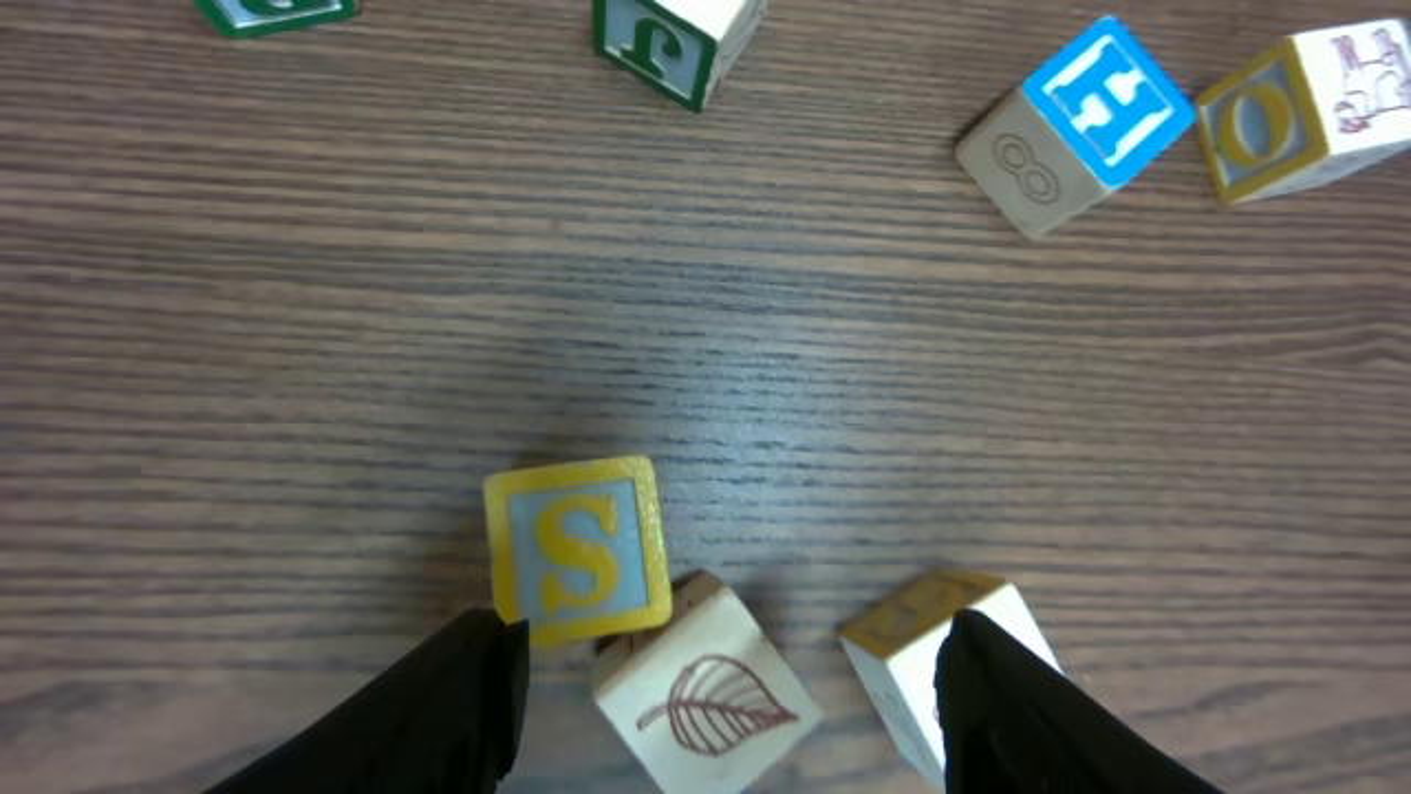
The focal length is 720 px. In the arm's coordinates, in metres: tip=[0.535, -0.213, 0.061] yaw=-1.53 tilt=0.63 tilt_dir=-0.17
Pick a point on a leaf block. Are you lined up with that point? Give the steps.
Leaf block: pixel (704, 704)
Where the gripper would land if it went straight down: (677, 620)
Gap right in the picture ≈ 0.004 m
Gap up in the picture ≈ -0.014 m
Picture right, in the arm's axes = (cos(yaw), sin(yaw)) = (cos(-1.53), sin(-1.53)) = (0.041, -0.999)
Picture up, in the arm's axes = (-sin(yaw), cos(yaw)) = (0.999, 0.041)
Move = gap right × picture right + gap up × picture up = 0.004 × (0.041, -0.999) + (-0.014) × (0.999, 0.041) = (-0.014, -0.005) m
Goal = tip + move = (0.535, -0.213) + (-0.014, -0.005) = (0.521, -0.218) m
Distance to move = √((-0.014)² + (-0.005)²) = 0.015 m
Lined up (within 0.02 m)? 0.015 < 0.02, so yes
